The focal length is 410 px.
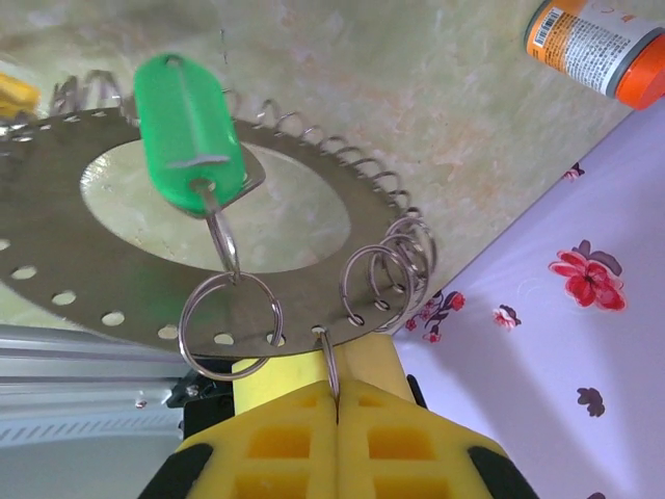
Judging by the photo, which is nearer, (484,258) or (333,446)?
(333,446)

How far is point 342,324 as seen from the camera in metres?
0.111

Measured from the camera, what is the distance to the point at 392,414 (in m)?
0.074

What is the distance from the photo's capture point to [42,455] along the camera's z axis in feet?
1.269

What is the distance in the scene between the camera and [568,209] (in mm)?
677

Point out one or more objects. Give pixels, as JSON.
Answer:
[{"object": "keyring", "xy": [225, 247]}, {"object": "green-tagged key", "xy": [187, 135]}]

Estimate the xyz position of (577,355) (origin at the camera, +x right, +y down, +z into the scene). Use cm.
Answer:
(37.5, 16.2, 62.0)

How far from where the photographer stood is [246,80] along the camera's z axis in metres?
0.237

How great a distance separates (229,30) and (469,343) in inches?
24.76

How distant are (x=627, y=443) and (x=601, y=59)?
1.750ft

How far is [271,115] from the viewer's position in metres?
0.263

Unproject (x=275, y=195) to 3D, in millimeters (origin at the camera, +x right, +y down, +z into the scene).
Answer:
(-44, -41, 316)

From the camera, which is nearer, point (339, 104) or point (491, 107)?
point (339, 104)

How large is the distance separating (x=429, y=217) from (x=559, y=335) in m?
0.334

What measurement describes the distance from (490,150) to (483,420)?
17.49 inches

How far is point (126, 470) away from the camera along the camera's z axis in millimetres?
492

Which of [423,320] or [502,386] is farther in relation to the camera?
[423,320]

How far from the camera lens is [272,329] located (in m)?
0.102
